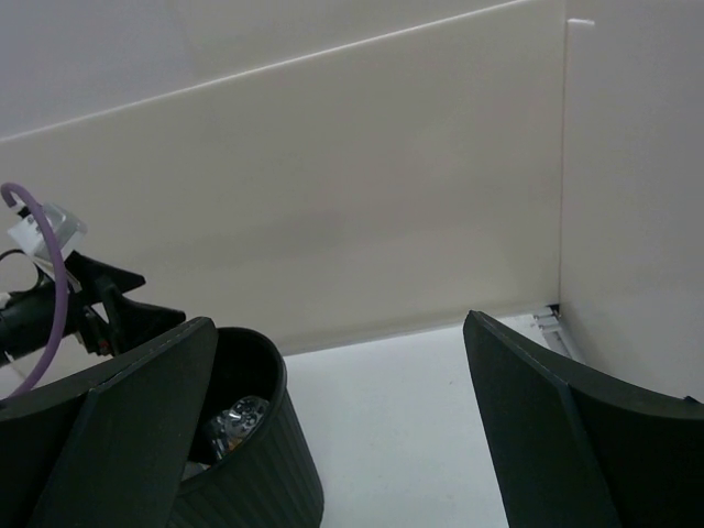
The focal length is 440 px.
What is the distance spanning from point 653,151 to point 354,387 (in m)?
0.58

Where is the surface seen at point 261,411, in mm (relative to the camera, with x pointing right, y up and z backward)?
(-110, -171, -513)

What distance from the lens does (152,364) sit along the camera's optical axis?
0.339 feet

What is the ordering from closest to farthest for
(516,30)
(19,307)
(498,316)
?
(19,307) < (516,30) < (498,316)

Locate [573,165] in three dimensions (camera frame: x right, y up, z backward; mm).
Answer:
(346, 161, -682)

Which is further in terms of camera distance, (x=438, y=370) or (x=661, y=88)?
(x=438, y=370)

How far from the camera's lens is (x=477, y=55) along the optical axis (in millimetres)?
628

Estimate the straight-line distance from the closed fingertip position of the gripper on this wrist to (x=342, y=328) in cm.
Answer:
77.6

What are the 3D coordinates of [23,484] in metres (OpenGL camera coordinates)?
(-0.049, -0.032, -0.064)

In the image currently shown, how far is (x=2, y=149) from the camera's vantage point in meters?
0.71

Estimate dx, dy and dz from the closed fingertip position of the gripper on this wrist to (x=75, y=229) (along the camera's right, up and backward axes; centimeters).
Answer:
(-23.9, 5.2, -22.8)

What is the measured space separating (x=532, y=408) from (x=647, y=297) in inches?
22.51

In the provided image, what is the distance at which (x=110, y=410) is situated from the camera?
0.282 ft

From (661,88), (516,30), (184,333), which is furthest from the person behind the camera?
(516,30)

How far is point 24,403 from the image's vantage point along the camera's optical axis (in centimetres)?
7.7

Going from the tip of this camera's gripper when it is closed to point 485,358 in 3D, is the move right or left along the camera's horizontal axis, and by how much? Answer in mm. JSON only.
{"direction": "right", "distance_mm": 44}

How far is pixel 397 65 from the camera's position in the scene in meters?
0.64

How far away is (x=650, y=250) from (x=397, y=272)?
41.9cm

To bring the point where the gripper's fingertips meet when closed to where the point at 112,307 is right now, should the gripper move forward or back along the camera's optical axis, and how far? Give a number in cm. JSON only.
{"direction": "forward", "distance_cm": 24.4}

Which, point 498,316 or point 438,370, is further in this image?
point 498,316

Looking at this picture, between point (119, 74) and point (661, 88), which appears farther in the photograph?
point (119, 74)

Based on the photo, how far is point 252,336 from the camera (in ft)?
1.86

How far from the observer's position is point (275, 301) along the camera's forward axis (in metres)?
0.88

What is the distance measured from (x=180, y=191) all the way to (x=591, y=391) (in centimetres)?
76.8

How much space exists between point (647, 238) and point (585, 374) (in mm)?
541

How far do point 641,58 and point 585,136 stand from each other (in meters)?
0.16

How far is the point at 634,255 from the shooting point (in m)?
0.56
